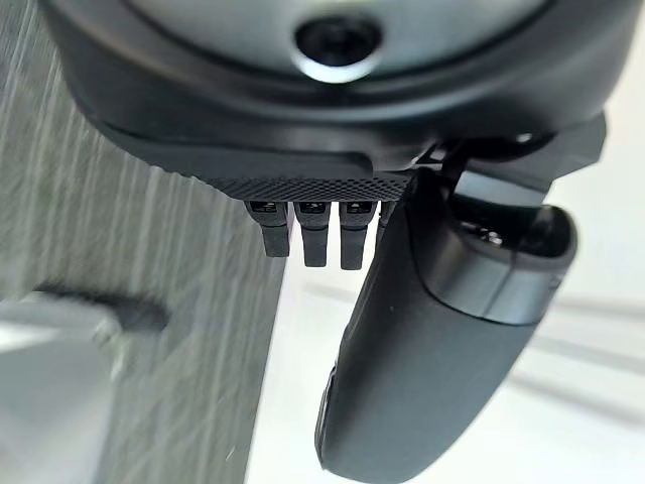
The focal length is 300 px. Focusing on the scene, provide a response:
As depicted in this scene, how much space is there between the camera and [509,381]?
245 mm

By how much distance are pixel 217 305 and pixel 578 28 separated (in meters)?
0.653

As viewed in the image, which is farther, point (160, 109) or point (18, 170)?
point (18, 170)

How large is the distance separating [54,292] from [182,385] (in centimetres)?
27.3

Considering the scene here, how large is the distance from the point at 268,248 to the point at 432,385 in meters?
0.119

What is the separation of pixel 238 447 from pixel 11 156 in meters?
0.670

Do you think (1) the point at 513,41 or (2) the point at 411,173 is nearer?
(1) the point at 513,41

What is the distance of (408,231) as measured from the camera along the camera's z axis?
62 mm

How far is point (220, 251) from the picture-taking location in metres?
0.606

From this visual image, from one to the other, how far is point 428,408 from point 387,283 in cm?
3.2

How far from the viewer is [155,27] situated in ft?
0.141

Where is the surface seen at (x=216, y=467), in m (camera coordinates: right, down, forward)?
(-0.263, 0.463, 0.659)

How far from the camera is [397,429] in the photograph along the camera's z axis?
7.6 cm

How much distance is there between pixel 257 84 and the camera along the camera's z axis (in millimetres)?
49

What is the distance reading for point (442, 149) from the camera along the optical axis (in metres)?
0.059

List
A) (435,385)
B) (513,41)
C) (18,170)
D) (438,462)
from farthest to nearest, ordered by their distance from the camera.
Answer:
(18,170), (438,462), (435,385), (513,41)

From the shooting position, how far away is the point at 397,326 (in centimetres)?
6.5

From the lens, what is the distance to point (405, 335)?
6.5 centimetres

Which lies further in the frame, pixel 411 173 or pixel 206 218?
pixel 206 218

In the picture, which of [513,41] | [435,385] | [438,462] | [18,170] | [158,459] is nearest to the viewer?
[513,41]

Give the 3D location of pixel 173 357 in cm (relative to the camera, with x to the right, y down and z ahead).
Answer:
(-31.3, 19.9, 58.3)

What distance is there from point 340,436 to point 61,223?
1.896 feet

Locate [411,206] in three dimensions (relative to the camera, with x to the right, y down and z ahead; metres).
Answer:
(0.015, -0.010, 0.062)
